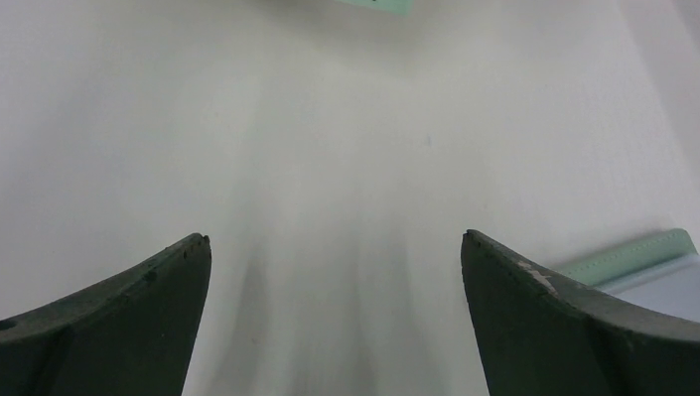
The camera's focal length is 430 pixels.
[INFO] depth at the surface at column 549, row 342: 8.9 cm
[INFO] camera depth of the surface at column 328, row 147: 22.4 cm
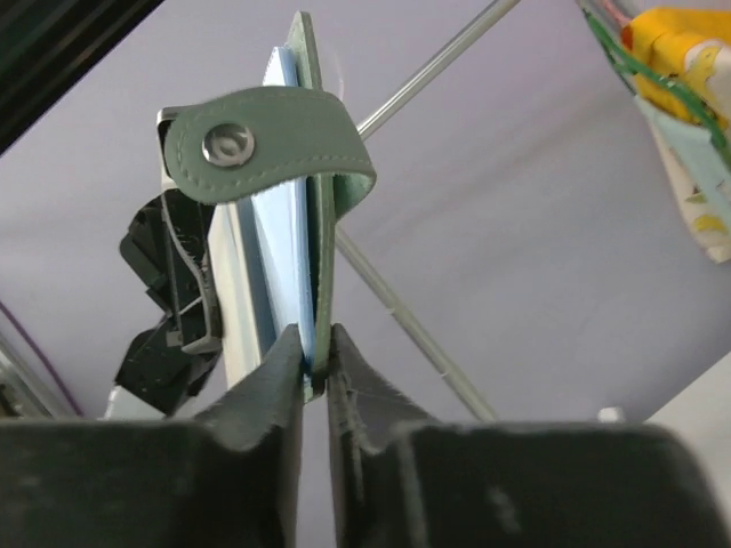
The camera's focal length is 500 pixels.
[INFO] depth at the surface at column 271, row 360: 10.8 cm
[INFO] camera depth of the surface at column 348, row 295: 74.1 cm
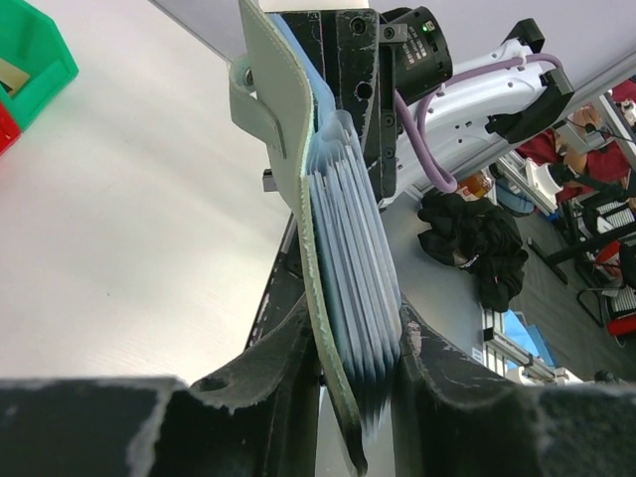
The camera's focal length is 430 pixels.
[INFO] depth at the surface at column 422, row 313: 80.9 cm
[INFO] camera depth of the surface at column 138, row 105: 62.6 cm
